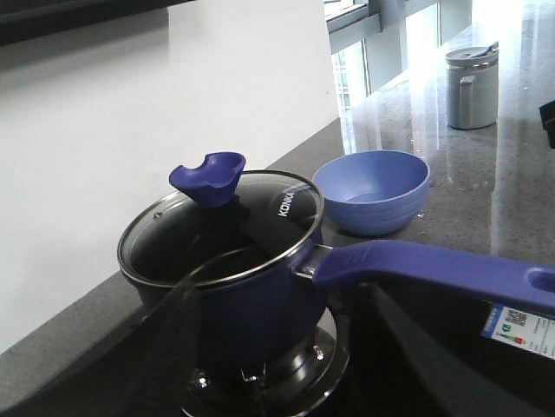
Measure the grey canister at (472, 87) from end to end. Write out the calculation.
Actual size ≈ 14.2 cm
Opposite edges: (472, 47), (472, 128)
Apparent size = 128 - 47 = 81 px
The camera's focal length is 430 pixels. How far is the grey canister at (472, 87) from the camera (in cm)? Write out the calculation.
Distance = focal length * actual size / apparent size = 430 * 14.2 / 81 = 75.4 cm
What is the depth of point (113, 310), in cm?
50.4
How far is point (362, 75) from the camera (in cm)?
179.4
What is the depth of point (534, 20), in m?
1.40
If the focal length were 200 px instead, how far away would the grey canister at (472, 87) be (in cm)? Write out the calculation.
Distance = focal length * actual size / apparent size = 200 * 14.2 / 81 = 35.1 cm
